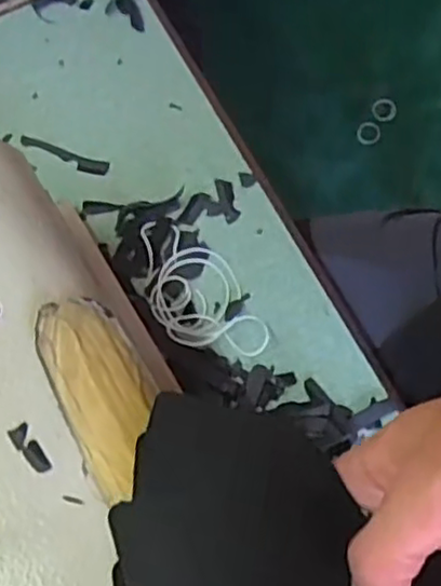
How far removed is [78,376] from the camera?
0.321m

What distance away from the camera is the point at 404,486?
0.248 metres

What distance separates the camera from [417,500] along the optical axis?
24.3cm

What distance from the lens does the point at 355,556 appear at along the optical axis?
9.96 inches

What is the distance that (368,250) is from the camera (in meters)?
0.544

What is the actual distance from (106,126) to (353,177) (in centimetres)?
113.0

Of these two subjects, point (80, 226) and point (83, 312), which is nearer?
point (83, 312)

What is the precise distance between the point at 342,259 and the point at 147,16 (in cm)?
24.6

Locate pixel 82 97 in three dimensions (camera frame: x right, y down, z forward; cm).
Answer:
(-10.4, -14.7, 55.1)

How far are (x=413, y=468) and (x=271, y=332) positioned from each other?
0.236 meters

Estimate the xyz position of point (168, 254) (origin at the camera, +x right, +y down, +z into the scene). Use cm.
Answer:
(-3.6, -2.6, 49.8)

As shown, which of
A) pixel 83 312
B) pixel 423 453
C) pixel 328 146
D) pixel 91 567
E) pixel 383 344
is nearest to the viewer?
pixel 423 453

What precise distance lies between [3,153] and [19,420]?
14.2 cm

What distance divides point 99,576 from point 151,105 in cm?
36.0

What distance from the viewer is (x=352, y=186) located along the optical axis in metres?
1.602

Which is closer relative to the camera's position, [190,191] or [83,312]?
[83,312]

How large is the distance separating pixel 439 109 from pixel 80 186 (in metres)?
1.349

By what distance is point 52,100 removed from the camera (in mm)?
549

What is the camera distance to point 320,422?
45.7 centimetres

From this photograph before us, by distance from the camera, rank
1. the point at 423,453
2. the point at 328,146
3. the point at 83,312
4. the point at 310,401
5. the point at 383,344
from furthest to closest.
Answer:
the point at 328,146, the point at 383,344, the point at 310,401, the point at 83,312, the point at 423,453

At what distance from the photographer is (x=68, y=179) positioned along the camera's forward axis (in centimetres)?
52.5

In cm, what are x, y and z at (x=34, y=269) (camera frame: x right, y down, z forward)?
(-8.7, -1.1, 34.0)

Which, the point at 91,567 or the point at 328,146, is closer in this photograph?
the point at 91,567
